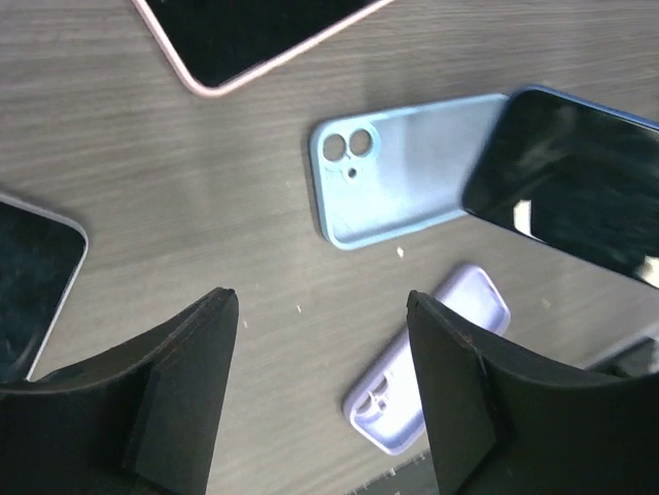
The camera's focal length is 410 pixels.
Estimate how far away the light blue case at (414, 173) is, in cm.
27.0
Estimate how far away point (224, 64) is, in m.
0.189
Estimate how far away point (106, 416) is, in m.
0.061
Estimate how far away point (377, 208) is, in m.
0.261
